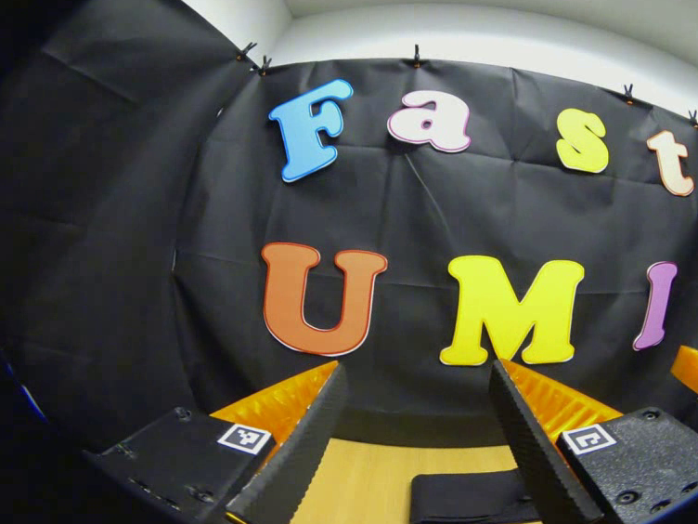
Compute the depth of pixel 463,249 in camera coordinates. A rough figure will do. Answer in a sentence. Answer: I'd say 0.60 metres.
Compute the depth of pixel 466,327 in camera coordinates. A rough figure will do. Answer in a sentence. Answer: I'd say 0.58 metres.
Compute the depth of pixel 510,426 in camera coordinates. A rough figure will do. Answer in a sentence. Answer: I'd say 0.09 metres.
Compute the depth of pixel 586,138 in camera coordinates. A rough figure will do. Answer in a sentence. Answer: I'd say 0.54 metres.
